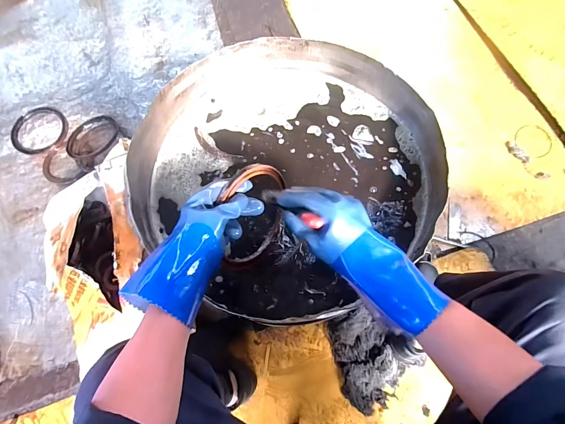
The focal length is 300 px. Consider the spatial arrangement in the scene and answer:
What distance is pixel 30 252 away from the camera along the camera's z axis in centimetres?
84.2

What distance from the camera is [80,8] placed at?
1087 mm

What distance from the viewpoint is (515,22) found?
1087mm

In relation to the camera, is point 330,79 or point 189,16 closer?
point 330,79

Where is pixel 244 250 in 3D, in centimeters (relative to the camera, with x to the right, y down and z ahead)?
(-7.0, 7.2, 56.1)

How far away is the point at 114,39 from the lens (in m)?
1.05

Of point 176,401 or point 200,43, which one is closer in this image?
point 176,401

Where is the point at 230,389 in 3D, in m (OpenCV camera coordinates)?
(-0.106, 0.366, 0.618)

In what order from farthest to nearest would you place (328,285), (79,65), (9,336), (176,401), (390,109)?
1. (79,65)
2. (9,336)
3. (390,109)
4. (328,285)
5. (176,401)

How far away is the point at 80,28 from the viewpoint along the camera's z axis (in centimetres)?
106.9

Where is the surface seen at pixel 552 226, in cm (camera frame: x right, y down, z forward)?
(79.1, 4.1, 88.1)

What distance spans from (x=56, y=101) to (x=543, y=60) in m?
1.64

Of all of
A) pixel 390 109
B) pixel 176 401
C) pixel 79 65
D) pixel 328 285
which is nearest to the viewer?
pixel 176 401

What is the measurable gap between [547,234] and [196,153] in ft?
3.28

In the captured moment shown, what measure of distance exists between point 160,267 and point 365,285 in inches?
9.26

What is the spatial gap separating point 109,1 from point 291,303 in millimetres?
1266

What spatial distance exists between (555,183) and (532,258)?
0.851 ft

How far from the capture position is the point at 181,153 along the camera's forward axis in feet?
2.02

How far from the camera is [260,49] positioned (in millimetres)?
621

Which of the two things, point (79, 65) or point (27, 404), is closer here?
point (27, 404)

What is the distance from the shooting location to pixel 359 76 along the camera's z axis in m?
0.65

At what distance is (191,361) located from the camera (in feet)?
1.36

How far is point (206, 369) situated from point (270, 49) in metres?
0.60
